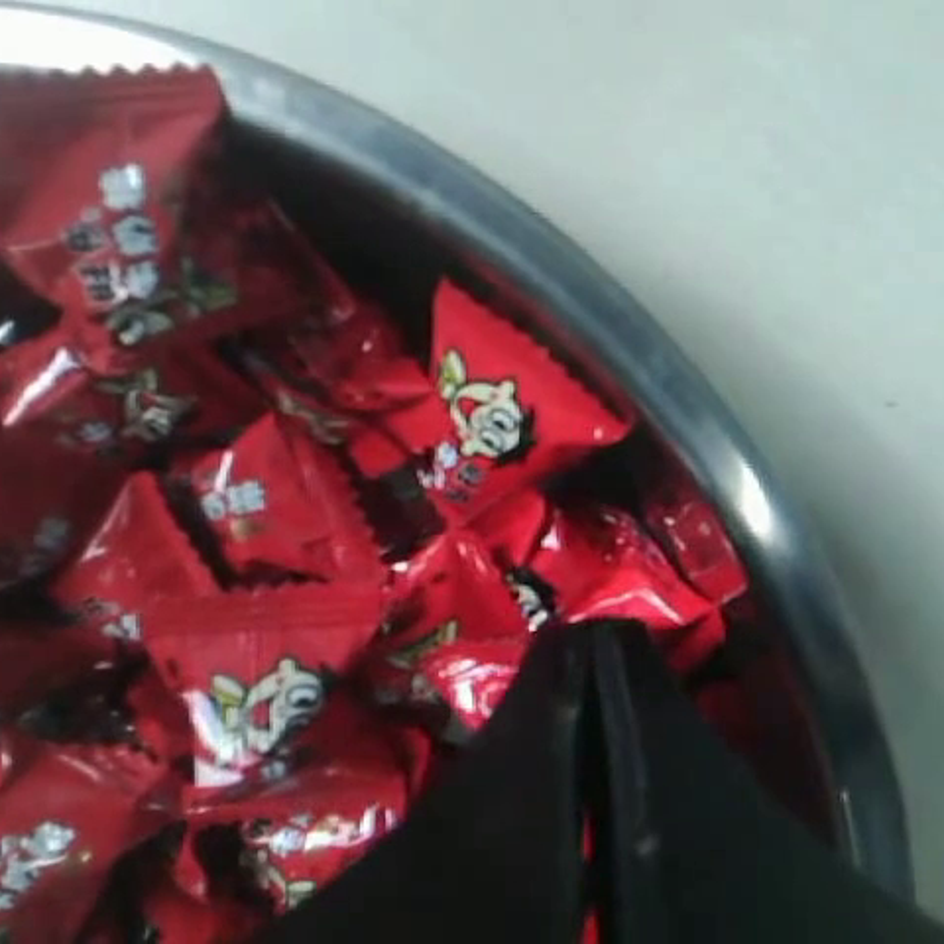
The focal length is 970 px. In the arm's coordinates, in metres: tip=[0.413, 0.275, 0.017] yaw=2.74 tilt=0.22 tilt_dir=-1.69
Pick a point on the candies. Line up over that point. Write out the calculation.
Candies: pixel (268, 571)
Spot straight below the gripper: (602, 597)
Offset right in the picture ~ -0.047 m
Offset up in the picture ~ 0.008 m
Picture right, in the arm's axes = (cos(yaw), sin(yaw)) = (cos(2.74), sin(2.74)) = (-0.920, 0.391)
Picture up, in the arm's axes = (-sin(yaw), cos(yaw)) = (-0.391, -0.920)
Move = offset right * picture right + offset up * picture up = -0.047 * (-0.920, 0.391) + 0.008 * (-0.391, -0.920) = (0.040, -0.026) m
Goal = tip + move = (0.413, 0.275) + (0.040, -0.026) = (0.453, 0.249) m
Distance to move = sqrt(0.040**2 + (-0.026)**2) = 0.048 m
Lined up before the move (within 0.02 m)? 0.048 >= 0.02, so no
